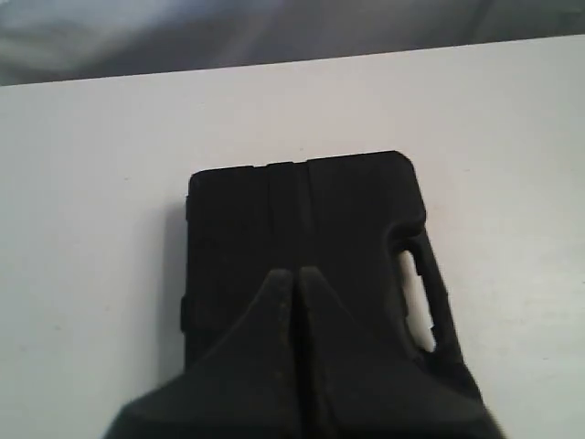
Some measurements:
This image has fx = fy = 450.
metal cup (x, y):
can't see any metal cup
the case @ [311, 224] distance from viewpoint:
39.2 centimetres
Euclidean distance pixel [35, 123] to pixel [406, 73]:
44.1 centimetres
